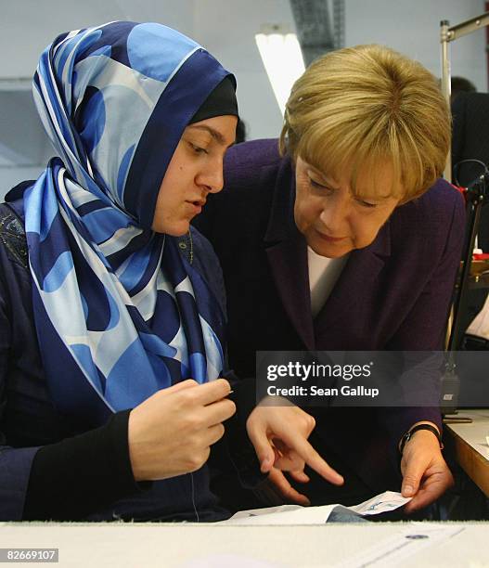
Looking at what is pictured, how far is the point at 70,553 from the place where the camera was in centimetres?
60

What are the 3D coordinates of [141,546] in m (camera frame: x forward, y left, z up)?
(0.62, 0.10, -0.24)

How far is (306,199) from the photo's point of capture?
3.67 ft

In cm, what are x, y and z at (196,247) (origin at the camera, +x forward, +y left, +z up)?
(113, 8, 6)

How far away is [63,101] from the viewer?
963mm

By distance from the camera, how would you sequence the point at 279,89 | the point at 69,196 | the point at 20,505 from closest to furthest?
the point at 20,505 → the point at 69,196 → the point at 279,89

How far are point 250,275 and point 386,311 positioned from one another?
0.26 meters

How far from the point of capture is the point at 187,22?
133 inches

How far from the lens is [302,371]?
122 centimetres

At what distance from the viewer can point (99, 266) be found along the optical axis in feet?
3.01

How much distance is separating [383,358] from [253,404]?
14.2 inches

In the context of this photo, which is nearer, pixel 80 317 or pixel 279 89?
pixel 80 317

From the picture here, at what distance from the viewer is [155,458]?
75 cm

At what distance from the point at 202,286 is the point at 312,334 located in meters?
0.26

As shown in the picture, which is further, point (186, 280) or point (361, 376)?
point (361, 376)

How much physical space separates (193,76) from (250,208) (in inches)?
14.1

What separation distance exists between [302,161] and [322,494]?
54 centimetres

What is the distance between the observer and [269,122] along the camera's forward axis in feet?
15.0

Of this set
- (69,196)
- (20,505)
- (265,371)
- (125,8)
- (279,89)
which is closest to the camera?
(20,505)

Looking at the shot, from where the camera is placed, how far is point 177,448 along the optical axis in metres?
0.76

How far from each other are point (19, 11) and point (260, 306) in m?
2.07

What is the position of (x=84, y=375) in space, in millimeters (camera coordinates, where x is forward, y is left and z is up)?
(870, 209, -119)
